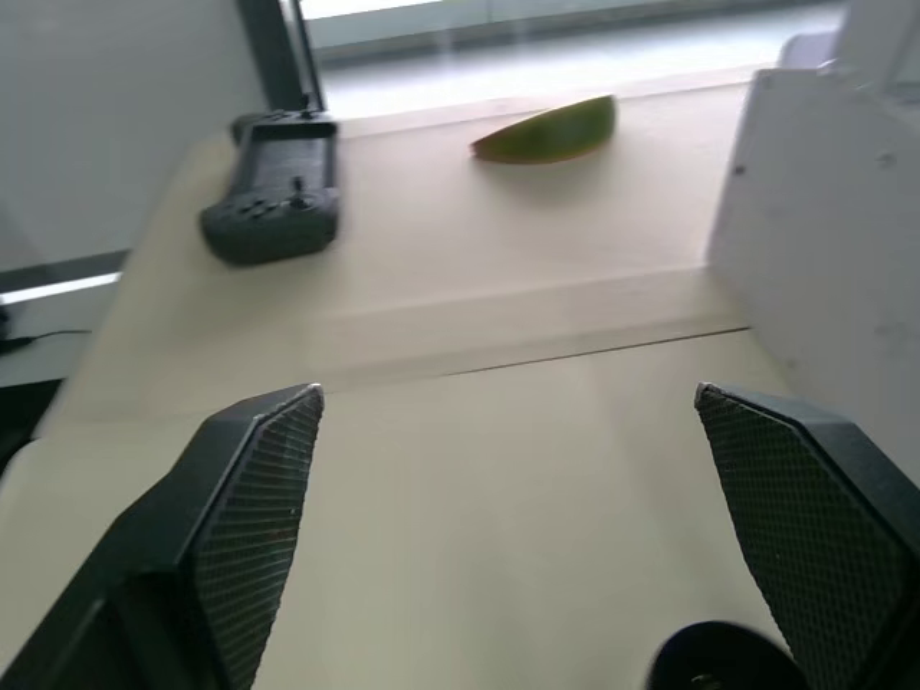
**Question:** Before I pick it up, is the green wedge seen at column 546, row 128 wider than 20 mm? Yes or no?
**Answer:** Yes

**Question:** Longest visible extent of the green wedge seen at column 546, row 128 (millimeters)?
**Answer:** About 122 mm

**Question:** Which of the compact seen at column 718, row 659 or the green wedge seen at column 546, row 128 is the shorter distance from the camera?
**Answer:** The compact

